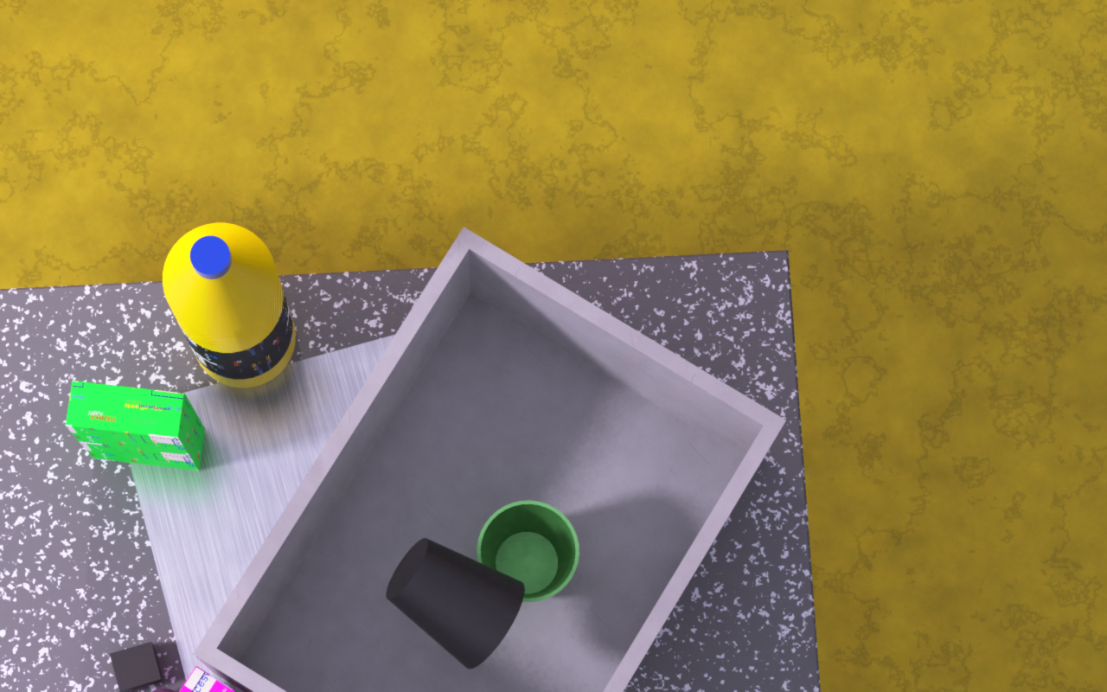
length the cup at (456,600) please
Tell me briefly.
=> Maybe 0.3 feet.
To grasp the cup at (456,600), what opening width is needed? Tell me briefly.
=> Approximately 0.2 feet.
